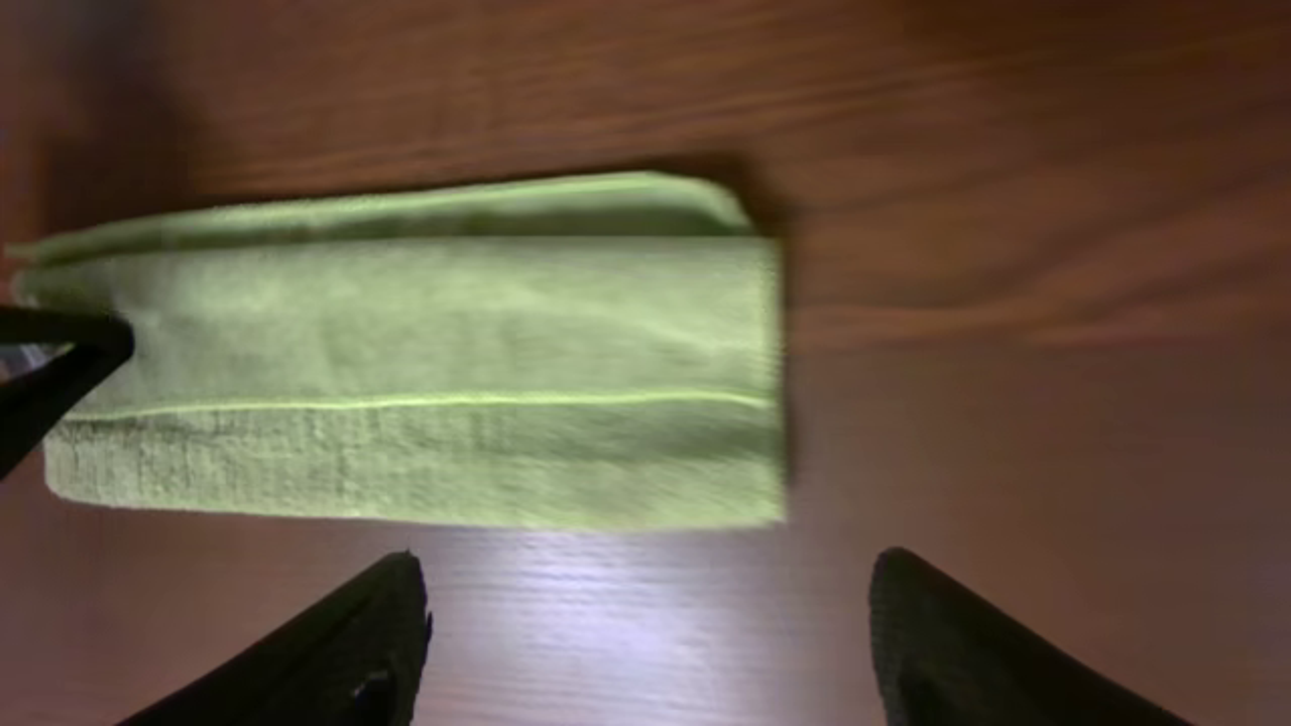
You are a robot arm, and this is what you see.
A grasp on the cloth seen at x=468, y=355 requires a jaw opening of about 0.12 m.
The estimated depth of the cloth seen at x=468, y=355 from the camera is 0.24 m.
